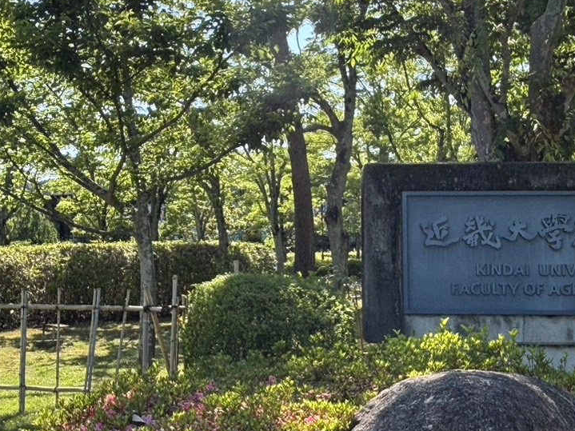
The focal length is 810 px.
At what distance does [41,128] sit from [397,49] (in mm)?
4419

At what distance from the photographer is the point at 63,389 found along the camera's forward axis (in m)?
8.18

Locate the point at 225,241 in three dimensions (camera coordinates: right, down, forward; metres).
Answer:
(-1.55, 0.64, 20.39)

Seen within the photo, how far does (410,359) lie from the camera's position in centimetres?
460

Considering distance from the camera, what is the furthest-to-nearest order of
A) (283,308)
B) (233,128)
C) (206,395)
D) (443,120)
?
1. (443,120)
2. (233,128)
3. (283,308)
4. (206,395)

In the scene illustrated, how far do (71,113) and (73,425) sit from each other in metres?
5.64

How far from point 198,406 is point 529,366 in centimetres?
197

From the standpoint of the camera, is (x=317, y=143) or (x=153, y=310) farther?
(x=317, y=143)

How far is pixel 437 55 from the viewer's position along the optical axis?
1022 centimetres

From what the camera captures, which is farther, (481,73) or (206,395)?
(481,73)

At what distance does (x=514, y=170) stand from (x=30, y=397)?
18.3 feet

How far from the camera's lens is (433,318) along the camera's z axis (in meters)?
7.40

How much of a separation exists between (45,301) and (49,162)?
7002mm

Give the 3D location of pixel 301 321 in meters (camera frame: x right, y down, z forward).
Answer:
(0.11, 0.84, 6.45)

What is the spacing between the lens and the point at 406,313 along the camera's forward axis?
7357 millimetres

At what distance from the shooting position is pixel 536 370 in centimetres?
442

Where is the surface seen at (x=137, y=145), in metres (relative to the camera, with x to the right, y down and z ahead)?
(-1.60, -0.75, 8.61)

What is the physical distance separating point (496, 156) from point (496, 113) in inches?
28.8

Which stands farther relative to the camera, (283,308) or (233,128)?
(233,128)

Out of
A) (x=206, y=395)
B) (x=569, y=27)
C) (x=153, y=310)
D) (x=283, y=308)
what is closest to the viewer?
(x=206, y=395)

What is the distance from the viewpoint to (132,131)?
8.71 metres

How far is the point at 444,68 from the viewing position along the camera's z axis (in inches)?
409

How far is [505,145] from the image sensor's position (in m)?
9.63
